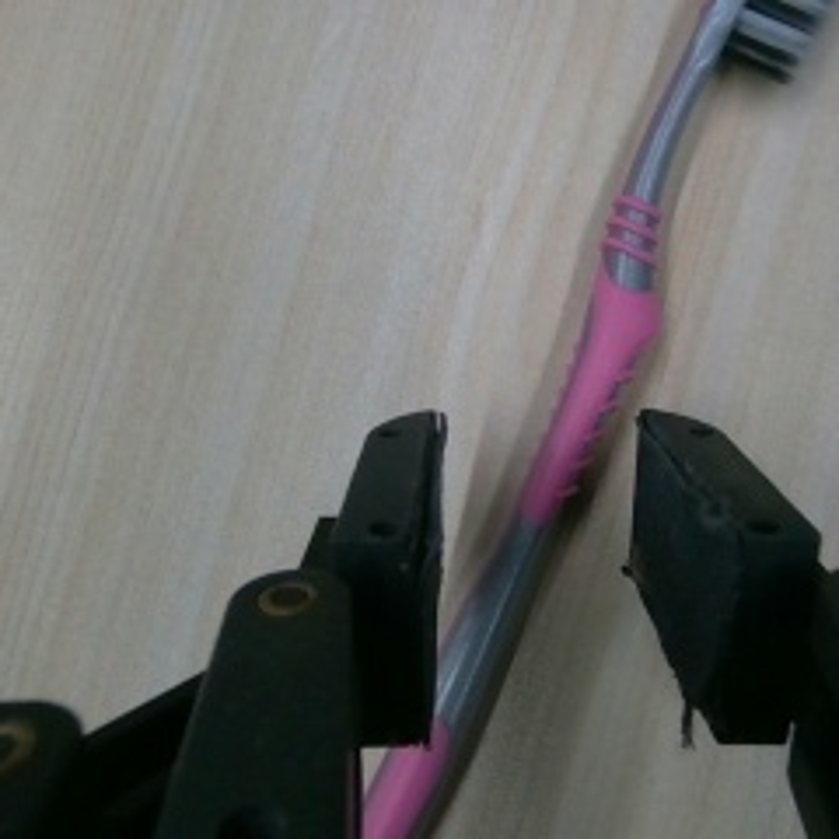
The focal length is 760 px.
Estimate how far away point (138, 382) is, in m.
0.135
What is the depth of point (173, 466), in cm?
13.2
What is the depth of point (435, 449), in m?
0.093
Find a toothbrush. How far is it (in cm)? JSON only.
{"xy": [470, 669], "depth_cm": 12.1}
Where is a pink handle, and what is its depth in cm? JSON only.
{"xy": [624, 316], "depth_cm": 11.8}
